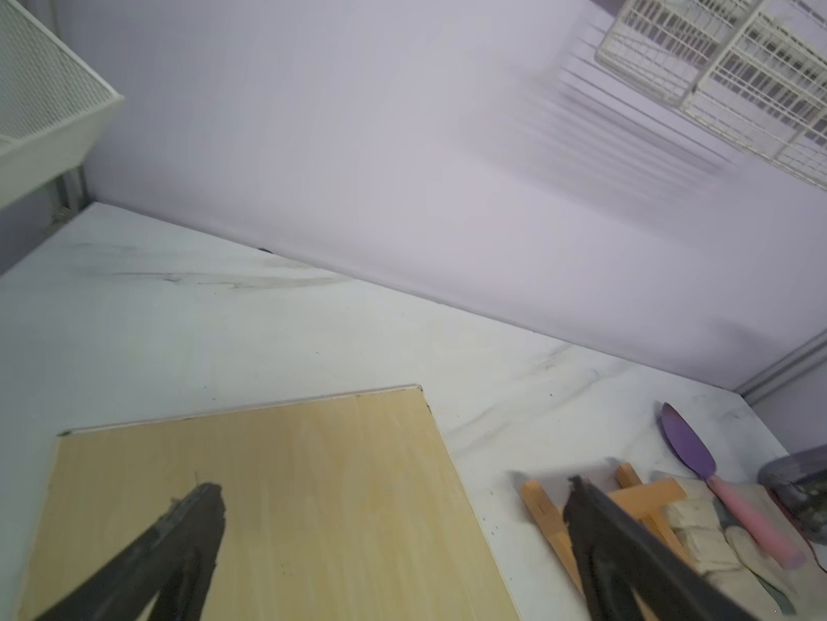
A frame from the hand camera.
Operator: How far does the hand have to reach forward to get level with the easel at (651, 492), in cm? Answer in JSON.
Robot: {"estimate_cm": 18.1}
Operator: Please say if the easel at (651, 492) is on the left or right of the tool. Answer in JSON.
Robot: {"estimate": "right"}
